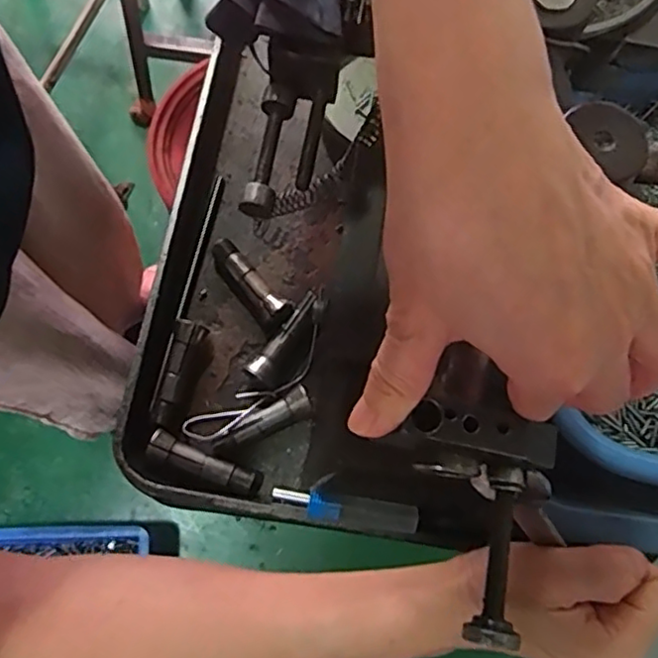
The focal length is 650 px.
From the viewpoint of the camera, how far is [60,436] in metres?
1.171

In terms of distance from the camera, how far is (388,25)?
14.9 cm

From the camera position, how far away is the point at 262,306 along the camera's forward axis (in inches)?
18.52

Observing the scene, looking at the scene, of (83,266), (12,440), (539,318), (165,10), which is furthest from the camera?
(165,10)

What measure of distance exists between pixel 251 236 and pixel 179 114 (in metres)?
0.443

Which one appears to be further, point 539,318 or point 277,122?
point 277,122

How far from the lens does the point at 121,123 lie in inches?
50.76

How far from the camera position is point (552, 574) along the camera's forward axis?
0.260m

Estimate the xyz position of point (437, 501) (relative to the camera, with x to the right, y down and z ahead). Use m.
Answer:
(0.075, 0.120, 0.451)

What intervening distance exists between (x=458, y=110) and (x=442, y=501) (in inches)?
13.75

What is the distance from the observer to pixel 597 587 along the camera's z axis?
25.4 cm

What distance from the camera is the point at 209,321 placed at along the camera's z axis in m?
0.488

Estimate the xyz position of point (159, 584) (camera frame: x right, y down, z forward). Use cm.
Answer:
(-7.6, 11.4, 29.0)

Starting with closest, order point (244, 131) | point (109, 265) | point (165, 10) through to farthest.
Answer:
point (244, 131)
point (109, 265)
point (165, 10)

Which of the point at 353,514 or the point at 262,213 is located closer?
the point at 262,213

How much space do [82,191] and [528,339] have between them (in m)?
0.637

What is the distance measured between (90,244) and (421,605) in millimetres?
607

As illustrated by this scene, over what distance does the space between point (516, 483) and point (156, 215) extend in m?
1.084

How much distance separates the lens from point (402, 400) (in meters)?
0.208

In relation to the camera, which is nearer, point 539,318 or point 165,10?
point 539,318

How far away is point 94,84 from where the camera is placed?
4.254 feet

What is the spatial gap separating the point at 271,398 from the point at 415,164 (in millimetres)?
326

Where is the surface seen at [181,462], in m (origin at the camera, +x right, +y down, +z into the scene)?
(-0.100, 0.091, 0.442)
